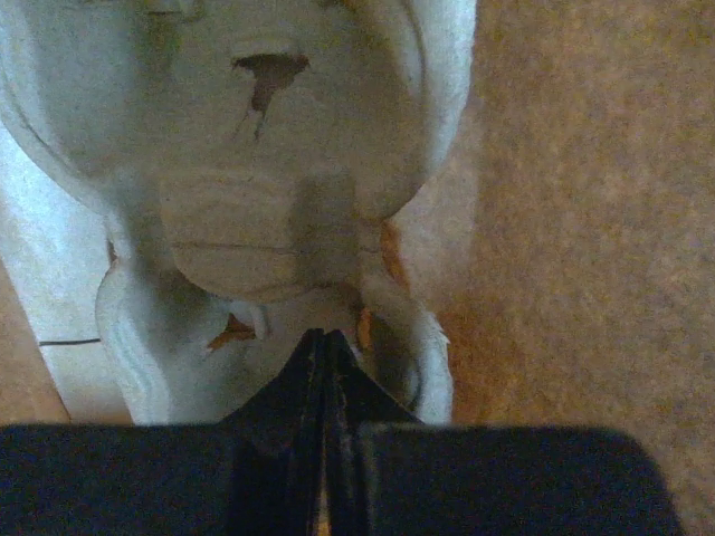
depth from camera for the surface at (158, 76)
12.7 cm
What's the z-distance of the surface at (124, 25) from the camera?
11.8 cm
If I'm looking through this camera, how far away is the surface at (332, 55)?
12.4 cm
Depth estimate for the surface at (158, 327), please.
14.0 cm
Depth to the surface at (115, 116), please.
12.2 cm
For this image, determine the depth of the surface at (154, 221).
12.9 cm
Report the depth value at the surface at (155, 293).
13.7 cm
